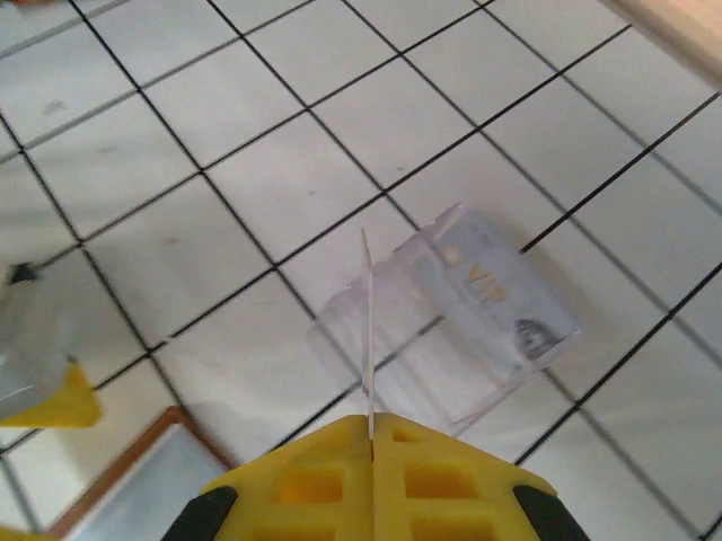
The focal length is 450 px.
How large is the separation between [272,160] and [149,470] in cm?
22.9

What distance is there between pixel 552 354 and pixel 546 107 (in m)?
0.233

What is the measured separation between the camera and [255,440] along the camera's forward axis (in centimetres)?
27.4

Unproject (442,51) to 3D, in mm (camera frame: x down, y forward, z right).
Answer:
(-199, 394, 73)

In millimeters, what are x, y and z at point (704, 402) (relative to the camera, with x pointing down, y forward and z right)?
(85, 292, 228)

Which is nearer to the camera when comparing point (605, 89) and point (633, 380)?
point (633, 380)

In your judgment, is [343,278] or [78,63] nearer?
[343,278]

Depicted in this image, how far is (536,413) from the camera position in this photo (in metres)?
0.286

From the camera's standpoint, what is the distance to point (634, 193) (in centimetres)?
34.8

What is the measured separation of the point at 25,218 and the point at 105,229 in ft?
0.193

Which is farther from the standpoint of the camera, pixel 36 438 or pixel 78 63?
pixel 78 63

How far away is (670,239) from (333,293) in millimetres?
258

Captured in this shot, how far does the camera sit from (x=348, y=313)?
30.4 cm

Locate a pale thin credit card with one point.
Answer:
(368, 333)

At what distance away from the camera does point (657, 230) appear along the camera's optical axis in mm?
337

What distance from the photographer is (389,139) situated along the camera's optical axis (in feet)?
1.173

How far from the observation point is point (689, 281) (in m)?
0.323

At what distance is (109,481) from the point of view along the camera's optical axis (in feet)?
0.853
